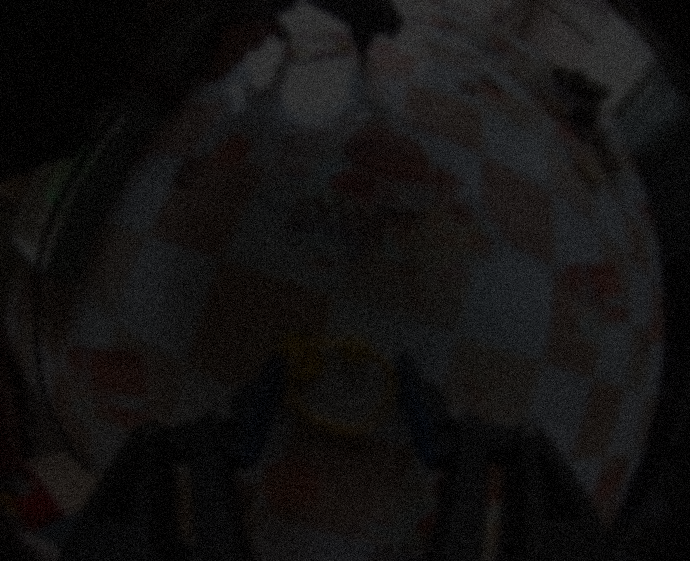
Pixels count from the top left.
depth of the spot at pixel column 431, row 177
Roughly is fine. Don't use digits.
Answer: fifteen centimetres
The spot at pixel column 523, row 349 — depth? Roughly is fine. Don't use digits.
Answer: thirteen centimetres
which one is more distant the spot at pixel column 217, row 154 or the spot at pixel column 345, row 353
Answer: the spot at pixel column 217, row 154
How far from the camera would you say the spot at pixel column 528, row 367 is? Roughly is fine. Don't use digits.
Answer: twelve centimetres
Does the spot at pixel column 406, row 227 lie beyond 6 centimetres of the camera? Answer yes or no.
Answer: yes
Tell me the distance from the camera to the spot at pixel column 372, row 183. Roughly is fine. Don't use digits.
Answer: fourteen centimetres
